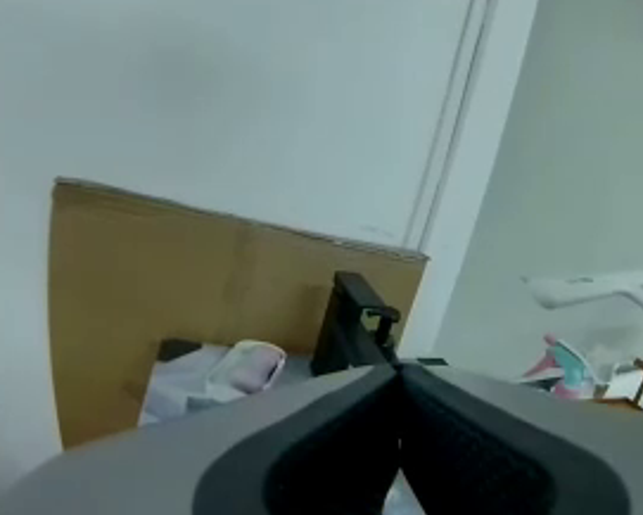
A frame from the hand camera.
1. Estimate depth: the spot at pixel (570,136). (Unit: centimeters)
approximately 79.1 centimeters
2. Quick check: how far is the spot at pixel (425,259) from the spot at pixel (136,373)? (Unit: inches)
approximately 21.0 inches
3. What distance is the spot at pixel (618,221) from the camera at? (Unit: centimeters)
approximately 96.6 centimeters
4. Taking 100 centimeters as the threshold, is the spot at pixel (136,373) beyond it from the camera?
no
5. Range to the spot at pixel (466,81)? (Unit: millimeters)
approximately 543 millimeters
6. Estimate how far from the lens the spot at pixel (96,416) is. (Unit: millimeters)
approximately 614 millimeters
